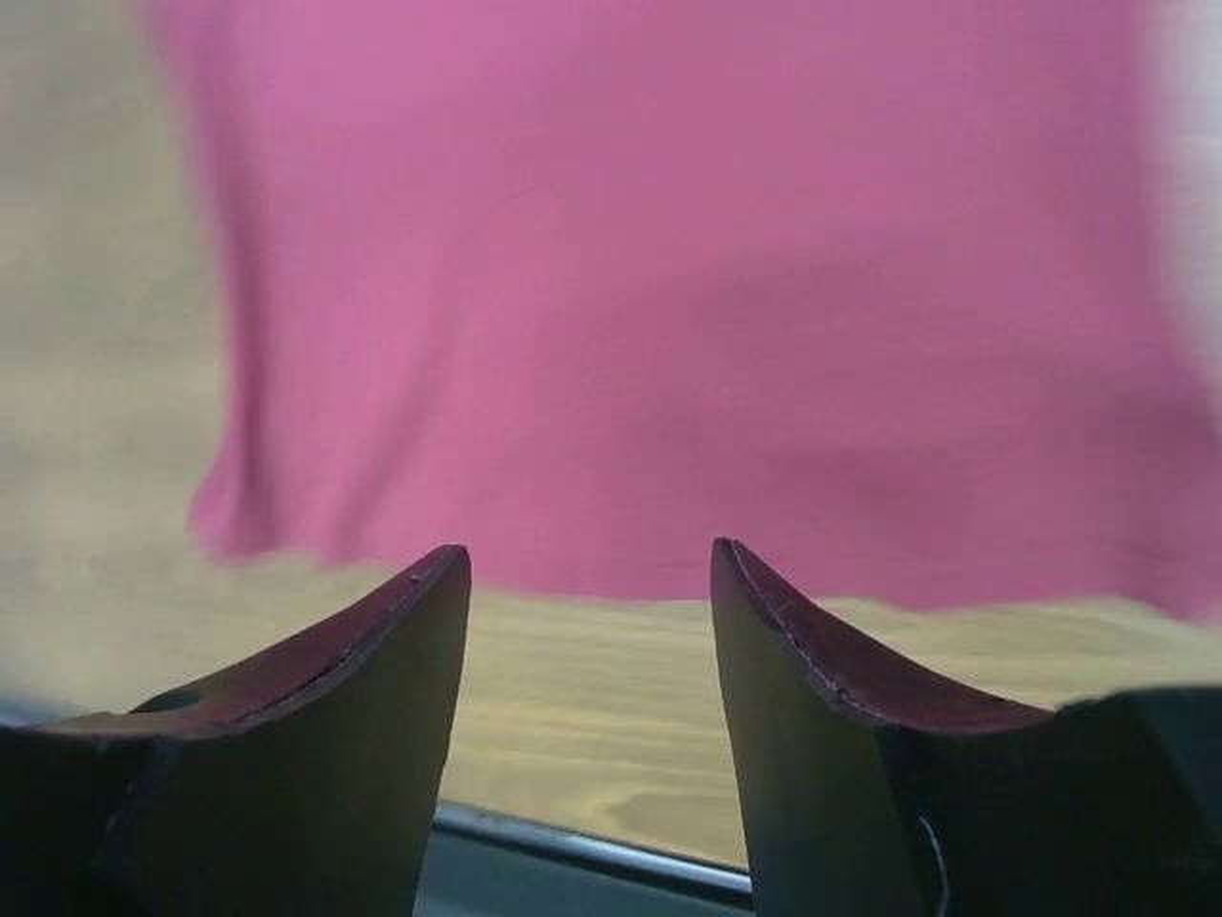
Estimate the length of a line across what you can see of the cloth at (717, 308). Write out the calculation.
Physical size ≈ 33.7 cm
Edges: (226, 308), (1175, 308)
Size in the image = 1175 - 226 = 949 px
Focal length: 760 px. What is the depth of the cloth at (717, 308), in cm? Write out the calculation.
Distance from the camera = focal length · physical size / size in the image = 760 · 33.7 / 949 = 27.0 cm
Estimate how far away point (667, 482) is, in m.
0.257
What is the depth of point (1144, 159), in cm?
18.1
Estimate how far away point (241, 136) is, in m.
0.295
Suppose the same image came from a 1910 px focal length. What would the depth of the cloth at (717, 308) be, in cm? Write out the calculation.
Distance from the camera = focal length · physical size / size in the image = 1910 · 33.7 / 949 = 67.8 cm
